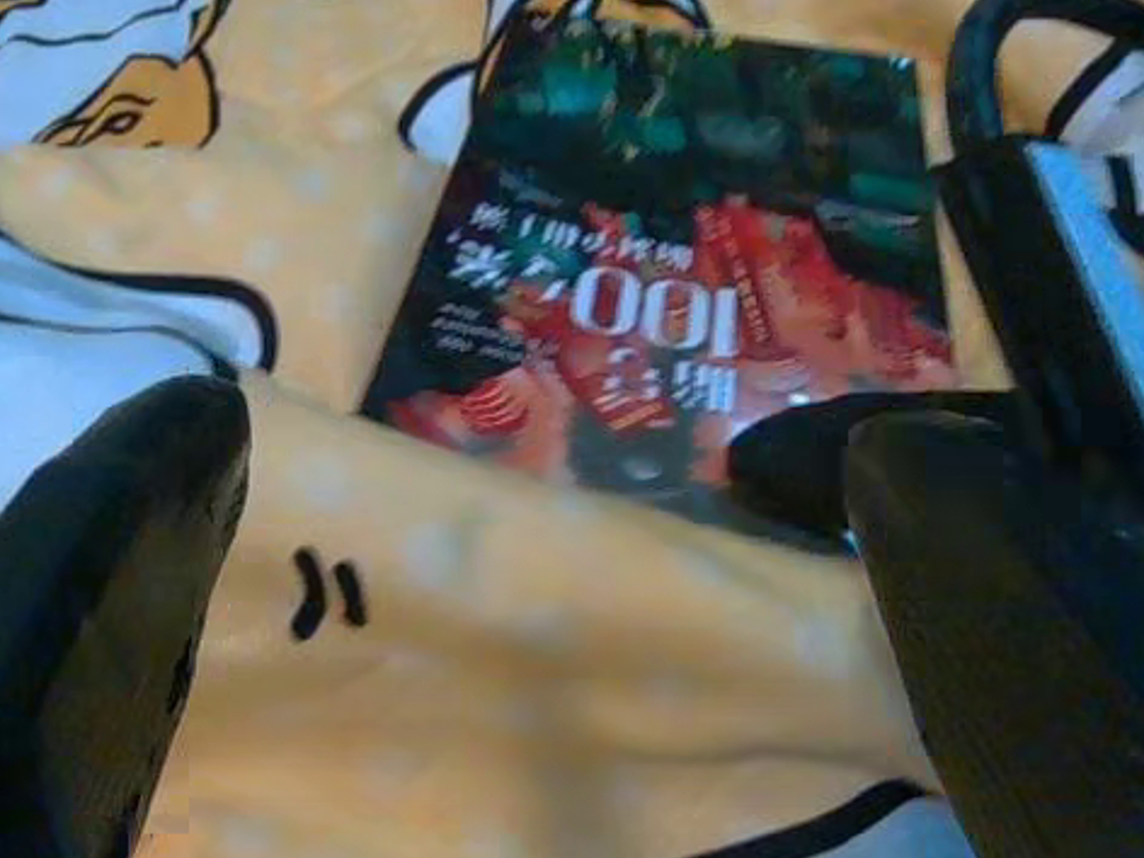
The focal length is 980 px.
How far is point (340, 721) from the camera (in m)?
0.20
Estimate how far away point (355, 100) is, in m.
0.38
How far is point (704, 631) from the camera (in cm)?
17.8
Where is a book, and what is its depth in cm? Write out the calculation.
Position in the image: (679, 246)
Edges: (445, 194), (946, 328)
Span in the image = sqrt((946 - 445)^2 + (328 - 194)^2) = 519 px
Actual span ≈ 13.6 cm
Depth = focal length * actual span / span in the image = 980 * 13.6 / 519 = 25.7 cm
